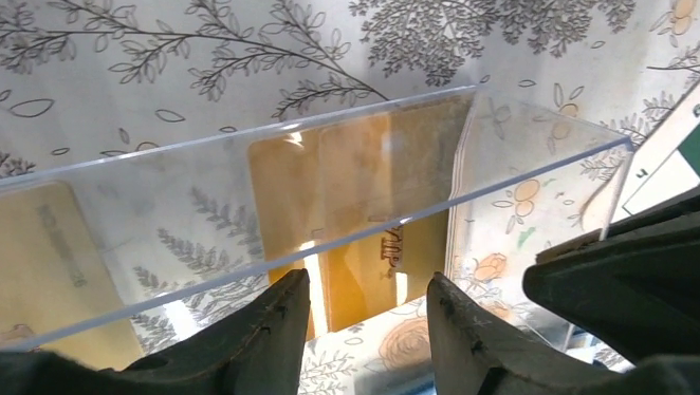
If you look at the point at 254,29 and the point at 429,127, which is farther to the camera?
the point at 429,127

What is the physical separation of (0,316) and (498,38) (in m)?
0.18

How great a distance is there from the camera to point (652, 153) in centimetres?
21.4

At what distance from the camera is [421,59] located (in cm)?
16.0

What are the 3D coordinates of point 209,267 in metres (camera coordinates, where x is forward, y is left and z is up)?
(0.150, 0.046, -0.023)

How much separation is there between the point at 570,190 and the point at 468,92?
8.1cm

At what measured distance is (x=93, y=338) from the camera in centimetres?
16.7

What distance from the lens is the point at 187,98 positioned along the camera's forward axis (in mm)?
145

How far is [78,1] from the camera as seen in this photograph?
12.6cm

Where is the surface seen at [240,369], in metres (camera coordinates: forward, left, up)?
(0.074, 0.018, -0.028)

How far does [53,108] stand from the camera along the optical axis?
136mm

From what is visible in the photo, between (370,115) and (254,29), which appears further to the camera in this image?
(370,115)

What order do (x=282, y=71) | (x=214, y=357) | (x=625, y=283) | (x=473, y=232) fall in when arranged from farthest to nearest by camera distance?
(x=473, y=232) → (x=282, y=71) → (x=625, y=283) → (x=214, y=357)

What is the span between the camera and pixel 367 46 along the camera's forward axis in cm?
15.2

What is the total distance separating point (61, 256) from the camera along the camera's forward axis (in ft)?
0.45

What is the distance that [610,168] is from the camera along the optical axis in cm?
21.3

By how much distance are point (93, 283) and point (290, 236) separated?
0.06m

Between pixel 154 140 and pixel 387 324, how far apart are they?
0.14 m

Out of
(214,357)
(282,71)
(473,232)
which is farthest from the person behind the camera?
(473,232)

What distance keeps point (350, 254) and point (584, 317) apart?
0.09 metres

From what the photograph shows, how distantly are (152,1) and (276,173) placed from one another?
0.06m

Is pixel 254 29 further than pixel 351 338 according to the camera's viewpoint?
No

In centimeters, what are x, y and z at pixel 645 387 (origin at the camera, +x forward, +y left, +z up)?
(3.6, -2.5, -1.6)
